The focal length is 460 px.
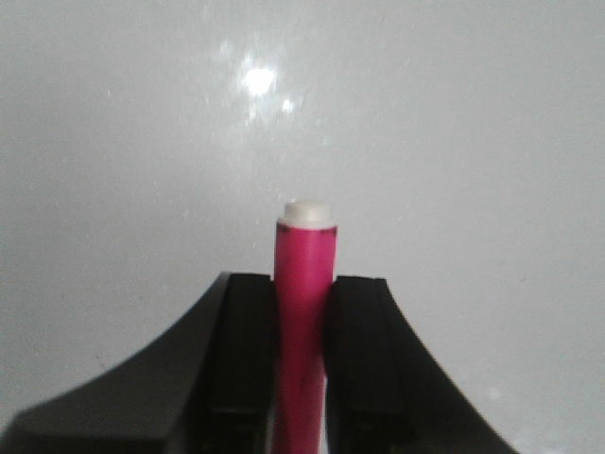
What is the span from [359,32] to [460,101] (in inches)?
2.53

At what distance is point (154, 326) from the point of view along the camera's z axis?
0.216 metres

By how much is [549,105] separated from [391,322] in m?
0.196

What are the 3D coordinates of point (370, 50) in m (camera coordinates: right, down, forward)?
(0.035, -0.082, 0.245)

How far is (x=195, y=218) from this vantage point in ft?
0.744

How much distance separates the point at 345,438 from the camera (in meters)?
0.073

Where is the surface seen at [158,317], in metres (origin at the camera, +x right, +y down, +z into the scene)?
(-0.068, 0.052, 0.217)

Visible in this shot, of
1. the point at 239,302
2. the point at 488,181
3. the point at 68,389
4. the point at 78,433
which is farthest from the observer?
the point at 488,181

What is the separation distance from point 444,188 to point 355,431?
178mm

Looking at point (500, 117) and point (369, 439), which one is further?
point (500, 117)

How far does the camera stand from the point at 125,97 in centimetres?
23.8

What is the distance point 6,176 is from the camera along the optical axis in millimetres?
230

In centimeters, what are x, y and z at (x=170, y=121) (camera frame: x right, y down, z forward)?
(-6.7, -4.3, 23.6)

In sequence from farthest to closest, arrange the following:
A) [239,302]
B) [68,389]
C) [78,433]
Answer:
1. [68,389]
2. [239,302]
3. [78,433]

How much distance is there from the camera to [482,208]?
23.0 cm

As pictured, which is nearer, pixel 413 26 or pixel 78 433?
pixel 78 433

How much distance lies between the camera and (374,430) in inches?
2.79

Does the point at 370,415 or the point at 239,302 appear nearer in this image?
the point at 370,415

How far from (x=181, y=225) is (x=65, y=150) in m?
0.070

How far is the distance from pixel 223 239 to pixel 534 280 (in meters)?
0.151

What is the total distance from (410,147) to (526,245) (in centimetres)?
7.3

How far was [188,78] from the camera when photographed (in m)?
0.241

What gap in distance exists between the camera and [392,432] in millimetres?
71
